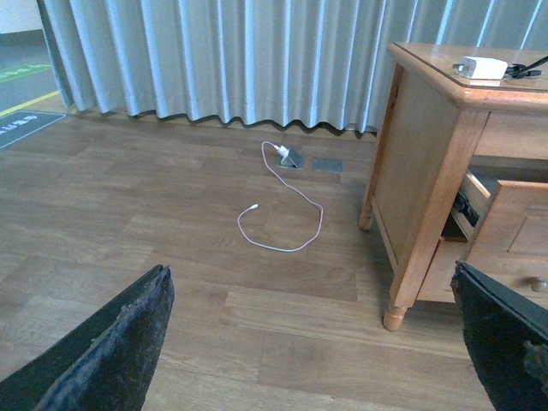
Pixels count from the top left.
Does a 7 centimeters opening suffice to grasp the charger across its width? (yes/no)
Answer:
Yes.
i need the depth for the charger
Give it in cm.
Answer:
About 44.6 centimeters from the camera.
